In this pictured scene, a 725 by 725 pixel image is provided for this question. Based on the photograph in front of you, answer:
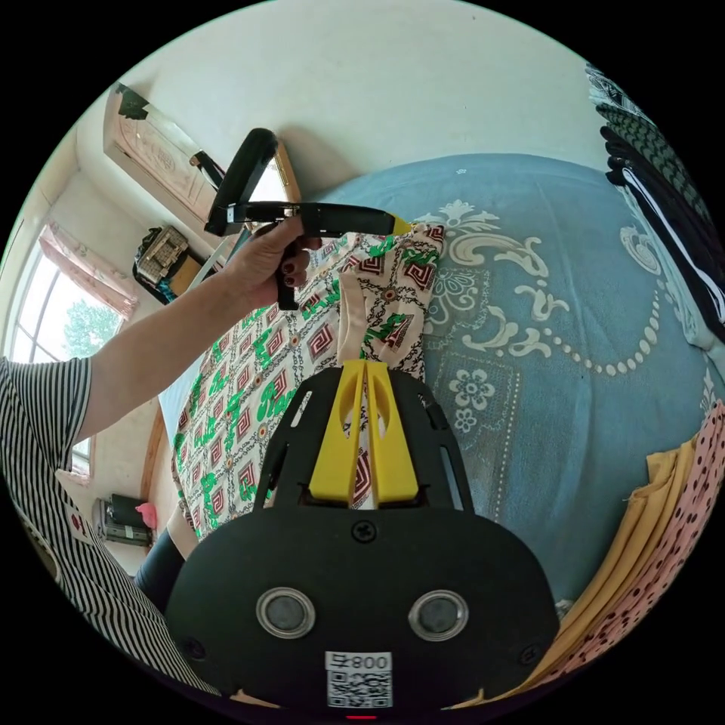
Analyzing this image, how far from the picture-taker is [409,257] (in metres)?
0.226

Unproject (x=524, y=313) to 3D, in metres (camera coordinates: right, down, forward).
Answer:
(0.140, -0.049, 0.153)

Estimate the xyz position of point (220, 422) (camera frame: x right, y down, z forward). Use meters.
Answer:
(-0.239, 0.087, 0.298)

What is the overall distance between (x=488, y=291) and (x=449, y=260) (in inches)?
2.52

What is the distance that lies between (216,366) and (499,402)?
0.481m

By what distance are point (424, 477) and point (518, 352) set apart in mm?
142

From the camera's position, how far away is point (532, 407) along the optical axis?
0.125 meters

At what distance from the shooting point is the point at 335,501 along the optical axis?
0.192 ft

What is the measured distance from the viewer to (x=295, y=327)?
0.945 ft

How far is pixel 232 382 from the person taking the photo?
12.77 inches

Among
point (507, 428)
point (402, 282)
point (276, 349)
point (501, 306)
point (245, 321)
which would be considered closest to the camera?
point (507, 428)

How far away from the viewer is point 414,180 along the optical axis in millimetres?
324

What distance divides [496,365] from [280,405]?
231 millimetres

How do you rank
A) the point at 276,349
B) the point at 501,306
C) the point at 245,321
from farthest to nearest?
1. the point at 245,321
2. the point at 276,349
3. the point at 501,306

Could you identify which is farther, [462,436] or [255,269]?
[255,269]

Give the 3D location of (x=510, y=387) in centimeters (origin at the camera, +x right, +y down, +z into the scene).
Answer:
(11.0, 1.4, 13.9)

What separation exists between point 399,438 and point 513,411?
11.0cm

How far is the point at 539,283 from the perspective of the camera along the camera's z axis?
0.504ft

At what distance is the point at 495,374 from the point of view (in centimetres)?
14.9

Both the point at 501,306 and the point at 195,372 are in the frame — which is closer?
the point at 501,306

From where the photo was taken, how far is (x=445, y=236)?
22.7 cm

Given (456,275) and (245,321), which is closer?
(456,275)

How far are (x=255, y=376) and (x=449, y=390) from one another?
26.5 centimetres
